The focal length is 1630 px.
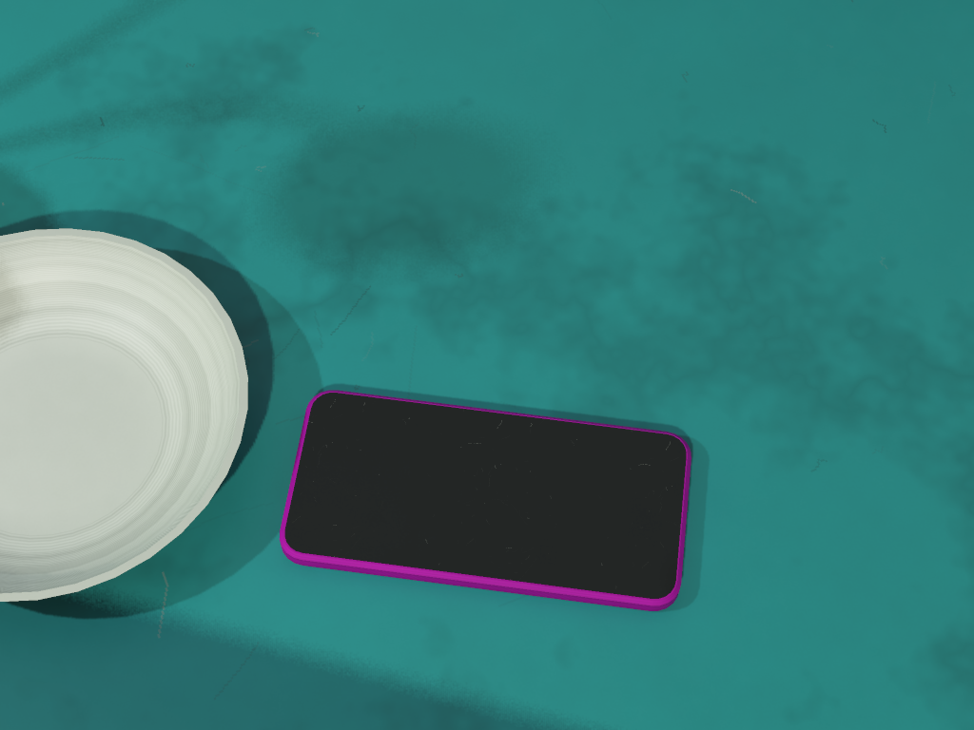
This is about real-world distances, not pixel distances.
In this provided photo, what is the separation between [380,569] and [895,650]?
18.1 cm

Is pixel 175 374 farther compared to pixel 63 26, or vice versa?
pixel 63 26

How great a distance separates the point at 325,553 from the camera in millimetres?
570

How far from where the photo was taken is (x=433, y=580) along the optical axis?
1.872 feet

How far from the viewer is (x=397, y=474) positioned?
58.6 cm

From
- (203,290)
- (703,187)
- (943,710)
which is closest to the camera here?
(943,710)

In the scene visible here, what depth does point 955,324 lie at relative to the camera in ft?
2.069

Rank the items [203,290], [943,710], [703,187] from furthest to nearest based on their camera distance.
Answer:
1. [703,187]
2. [203,290]
3. [943,710]

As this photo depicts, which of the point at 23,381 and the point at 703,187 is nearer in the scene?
the point at 23,381

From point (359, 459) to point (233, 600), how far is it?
0.219 feet

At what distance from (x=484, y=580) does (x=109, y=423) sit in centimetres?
15.1

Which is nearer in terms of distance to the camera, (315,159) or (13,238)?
(13,238)

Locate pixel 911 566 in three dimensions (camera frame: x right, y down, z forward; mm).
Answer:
(151, 72, 580)

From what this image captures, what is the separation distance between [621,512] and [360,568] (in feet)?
0.309

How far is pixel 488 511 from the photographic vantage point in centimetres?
57.9

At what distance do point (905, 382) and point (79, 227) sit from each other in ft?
1.075

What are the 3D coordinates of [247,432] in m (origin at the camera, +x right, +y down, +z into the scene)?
(-0.088, 0.025, 0.603)

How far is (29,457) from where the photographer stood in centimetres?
59.2

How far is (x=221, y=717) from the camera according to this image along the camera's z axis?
21.62 inches

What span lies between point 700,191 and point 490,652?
21.4 cm

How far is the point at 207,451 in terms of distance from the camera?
0.581m

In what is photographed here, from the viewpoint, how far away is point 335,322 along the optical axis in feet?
2.057

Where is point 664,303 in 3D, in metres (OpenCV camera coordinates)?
(0.069, -0.024, 0.634)
